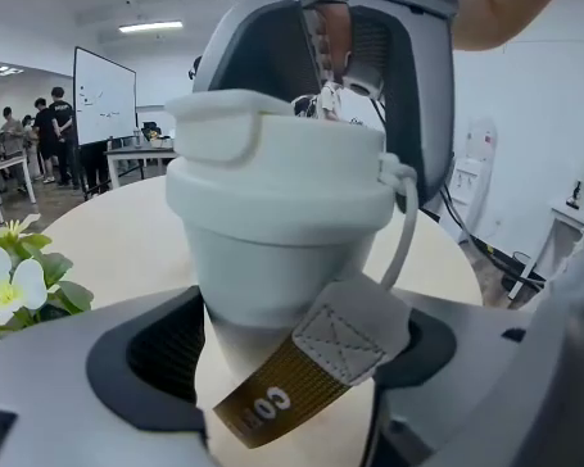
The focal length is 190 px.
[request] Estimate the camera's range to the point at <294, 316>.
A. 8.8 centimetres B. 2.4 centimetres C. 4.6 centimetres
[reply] A
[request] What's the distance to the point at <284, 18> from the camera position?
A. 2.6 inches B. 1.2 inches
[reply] A
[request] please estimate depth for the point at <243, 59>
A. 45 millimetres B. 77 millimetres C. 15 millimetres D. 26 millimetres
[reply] B
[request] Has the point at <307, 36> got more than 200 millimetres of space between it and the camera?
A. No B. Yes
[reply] A
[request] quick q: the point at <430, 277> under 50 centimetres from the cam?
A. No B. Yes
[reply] B
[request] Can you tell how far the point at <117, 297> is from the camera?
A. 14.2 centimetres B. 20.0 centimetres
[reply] B
